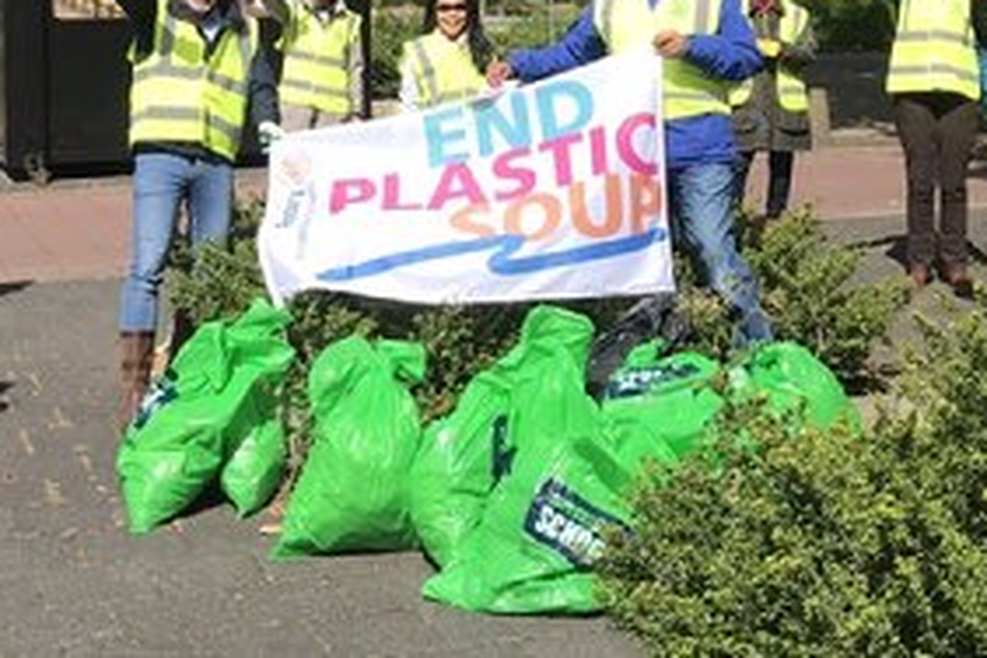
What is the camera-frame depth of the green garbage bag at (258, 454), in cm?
577.3
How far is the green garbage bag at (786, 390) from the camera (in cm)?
564.5
